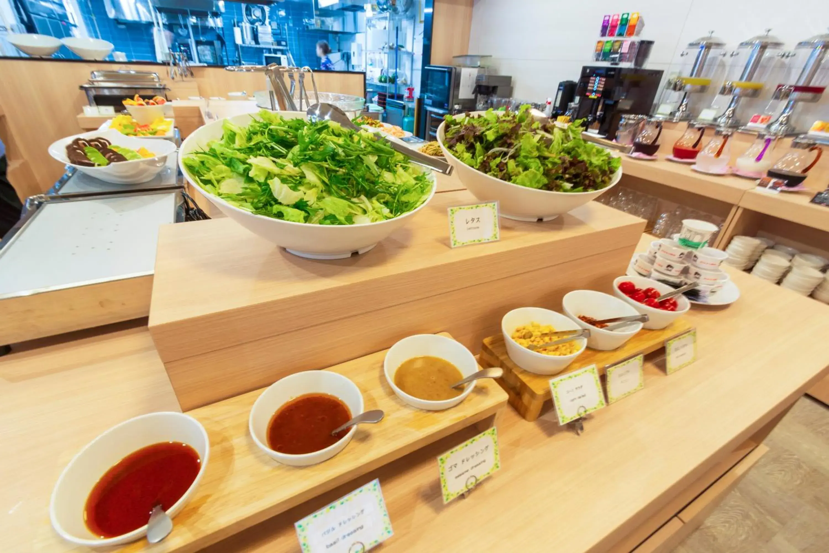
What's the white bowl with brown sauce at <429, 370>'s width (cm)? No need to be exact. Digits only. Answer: 13
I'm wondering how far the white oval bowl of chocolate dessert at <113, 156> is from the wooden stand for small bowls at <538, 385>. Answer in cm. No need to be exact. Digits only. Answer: 105
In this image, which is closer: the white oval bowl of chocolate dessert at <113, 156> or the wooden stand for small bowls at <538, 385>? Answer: wooden stand for small bowls
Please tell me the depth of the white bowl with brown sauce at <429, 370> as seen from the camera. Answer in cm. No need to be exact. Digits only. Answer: 65
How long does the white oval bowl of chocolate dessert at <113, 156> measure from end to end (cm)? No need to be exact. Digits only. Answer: 29
